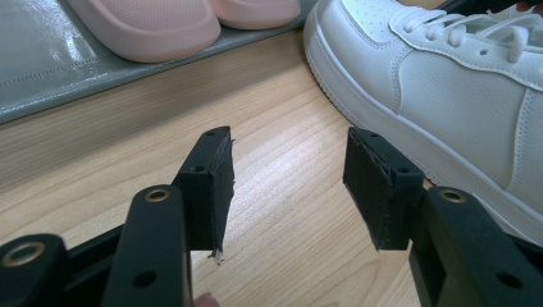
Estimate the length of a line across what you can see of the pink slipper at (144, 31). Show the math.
Physical span ≈ 8.9 cm
Endpoints: (91, 31), (219, 31)
Apparent span = 219 - 91 = 128 px
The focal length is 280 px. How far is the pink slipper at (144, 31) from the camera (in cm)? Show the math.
Depth = focal length * physical span / apparent span = 280 * 8.9 / 128 = 19.5 cm
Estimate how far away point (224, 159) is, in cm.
9.3
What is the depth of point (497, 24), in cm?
18.1
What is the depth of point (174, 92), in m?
0.204
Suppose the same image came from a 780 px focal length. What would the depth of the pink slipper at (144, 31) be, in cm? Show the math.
Depth = focal length * physical span / apparent span = 780 * 8.9 / 128 = 54.2 cm
